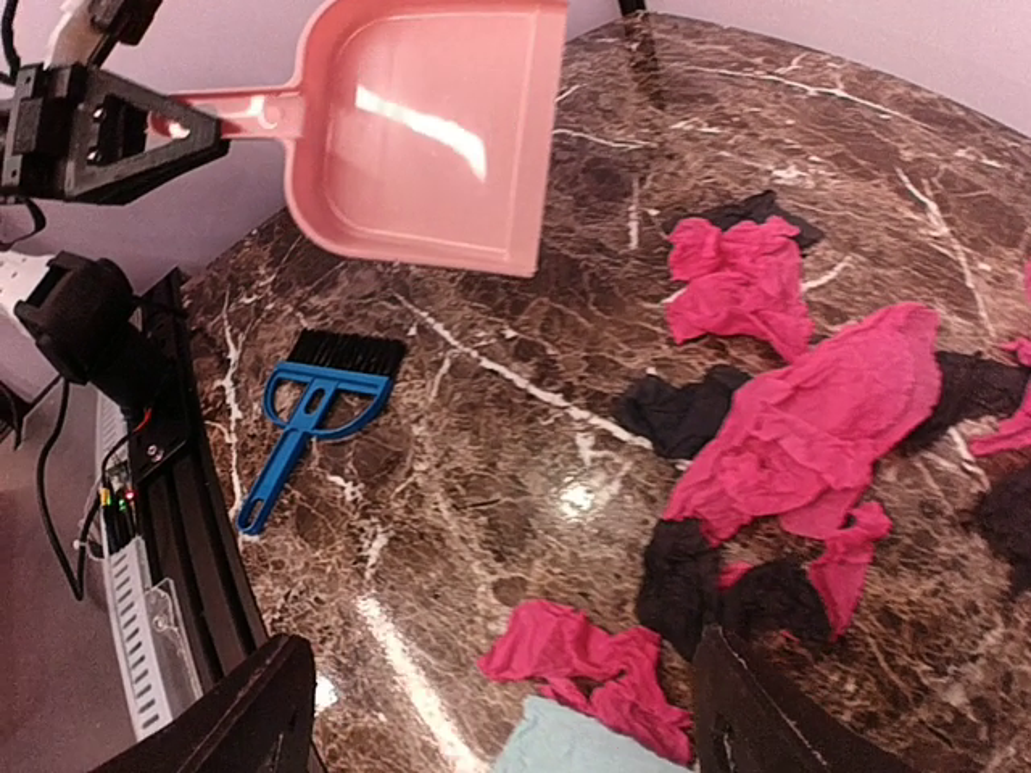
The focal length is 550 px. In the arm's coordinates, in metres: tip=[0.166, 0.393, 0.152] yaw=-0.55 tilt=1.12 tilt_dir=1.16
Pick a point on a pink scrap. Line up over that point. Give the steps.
Pink scrap: at (588, 659)
Spot straight below the gripper: (593, 708)
Offset right in the picture ≈ -0.001 m
Offset up in the picture ≈ 0.021 m
Picture right, in the arm's axes = (cos(yaw), sin(yaw)) = (cos(-0.55), sin(-0.55)) = (0.853, -0.523)
Picture up, in the arm's axes = (-sin(yaw), cos(yaw)) = (0.523, 0.853)
Move = offset right × picture right + offset up × picture up = -0.001 × (0.853, -0.523) + 0.021 × (0.523, 0.853) = (0.010, 0.018) m
Target = tip + move = (0.166, 0.393) + (0.010, 0.018) = (0.176, 0.411) m
Length of the move = √(0.010² + 0.018²) = 0.021 m
Lined up already (within 0.02 m)? 0.021 ≥ 0.02, so no
